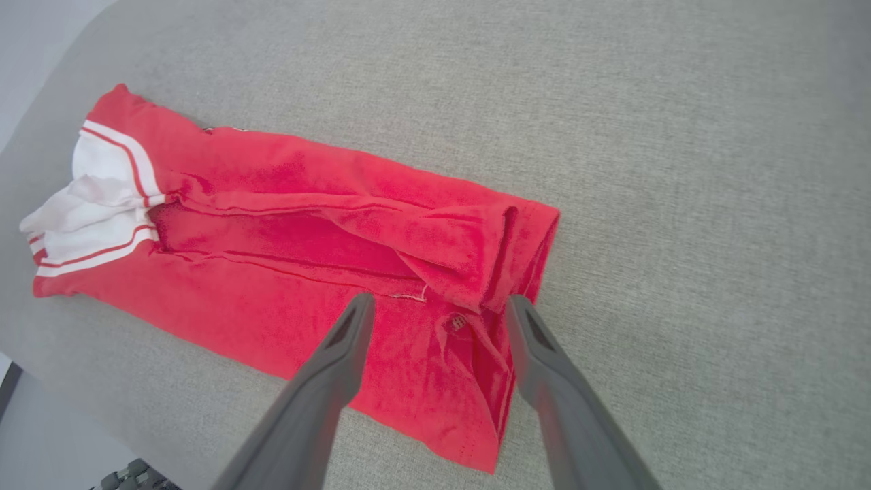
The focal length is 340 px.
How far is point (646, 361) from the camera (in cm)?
16.6
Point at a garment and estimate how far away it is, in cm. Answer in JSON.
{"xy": [222, 229], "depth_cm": 24.6}
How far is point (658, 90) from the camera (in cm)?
20.8
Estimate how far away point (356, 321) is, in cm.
9.2
